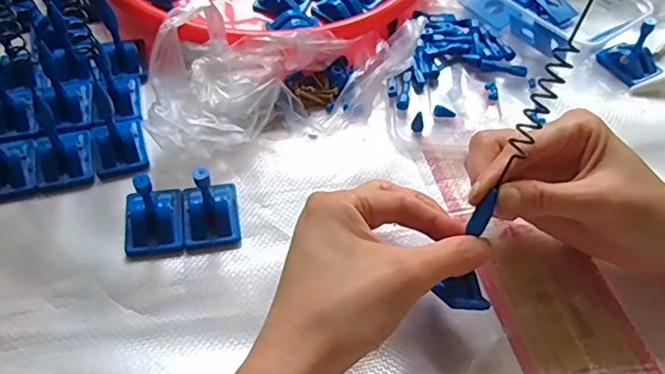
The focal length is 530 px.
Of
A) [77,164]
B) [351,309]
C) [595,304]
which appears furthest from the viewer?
[77,164]

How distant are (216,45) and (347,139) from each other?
0.389ft

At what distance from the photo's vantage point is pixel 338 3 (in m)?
0.45

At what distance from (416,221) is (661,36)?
1.217 feet

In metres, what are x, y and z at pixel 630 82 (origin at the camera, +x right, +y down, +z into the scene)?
(0.243, -0.085, 0.437)

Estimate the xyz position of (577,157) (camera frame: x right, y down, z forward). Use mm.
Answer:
(135, -16, 294)

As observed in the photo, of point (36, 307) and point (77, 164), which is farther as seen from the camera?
point (77, 164)

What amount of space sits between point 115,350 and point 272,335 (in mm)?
107

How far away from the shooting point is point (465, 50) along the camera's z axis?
1.445ft

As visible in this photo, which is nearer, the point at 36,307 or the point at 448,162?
the point at 36,307

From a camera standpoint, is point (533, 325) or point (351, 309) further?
point (533, 325)

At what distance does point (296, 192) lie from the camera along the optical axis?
356 millimetres

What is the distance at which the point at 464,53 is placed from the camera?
44.1cm

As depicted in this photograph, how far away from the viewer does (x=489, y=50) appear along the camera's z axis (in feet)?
1.47

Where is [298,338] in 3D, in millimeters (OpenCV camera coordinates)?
(-14, 63, 223)

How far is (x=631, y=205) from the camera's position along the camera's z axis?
27.1 cm

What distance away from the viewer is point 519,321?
30.8cm

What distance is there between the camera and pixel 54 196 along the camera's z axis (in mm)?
343

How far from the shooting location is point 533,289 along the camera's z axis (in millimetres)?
319

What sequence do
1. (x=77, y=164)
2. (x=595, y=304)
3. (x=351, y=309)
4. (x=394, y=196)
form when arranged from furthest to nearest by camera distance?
(x=77, y=164) → (x=595, y=304) → (x=394, y=196) → (x=351, y=309)

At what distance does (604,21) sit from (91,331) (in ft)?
1.62

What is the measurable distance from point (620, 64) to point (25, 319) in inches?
18.30
